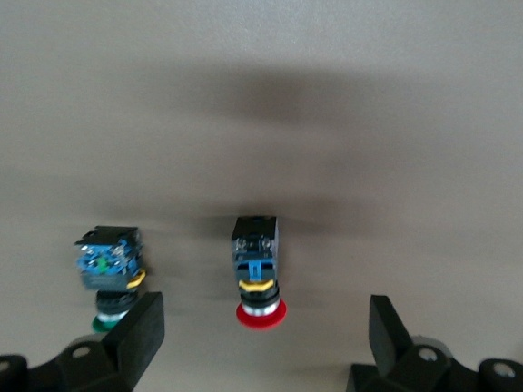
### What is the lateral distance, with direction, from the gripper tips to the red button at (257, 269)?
Left 13 millimetres.

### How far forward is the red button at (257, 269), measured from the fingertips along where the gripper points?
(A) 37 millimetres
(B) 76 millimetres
B

